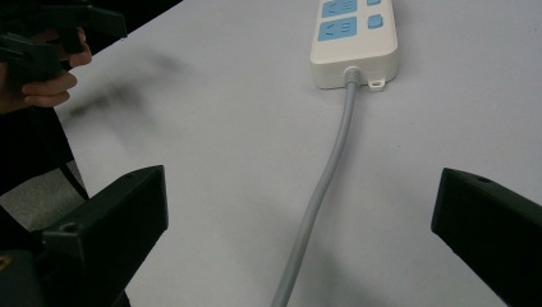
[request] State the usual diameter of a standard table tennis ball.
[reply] A standard table tennis ball is 40 millimetres across.
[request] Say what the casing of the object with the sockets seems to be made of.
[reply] It seems to be made of hard plastic.
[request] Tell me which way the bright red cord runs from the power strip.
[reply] The cord is grey, not red, and it runs down toward the bottom of the photo.
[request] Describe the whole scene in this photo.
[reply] A white power strip with blue socket panels lies on a pale tabletop, and its grey cable runs toward the bottom of the view. Dark gripper jaws show at the left and right edges. At the upper left, a hand is holding a black device.
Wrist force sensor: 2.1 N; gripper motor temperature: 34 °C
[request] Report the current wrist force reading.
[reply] 2.1 N
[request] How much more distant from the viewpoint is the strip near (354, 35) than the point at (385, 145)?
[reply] Relative to the point at (385, 145), the strip near (354, 35) is further back by 4.4 centimetres.
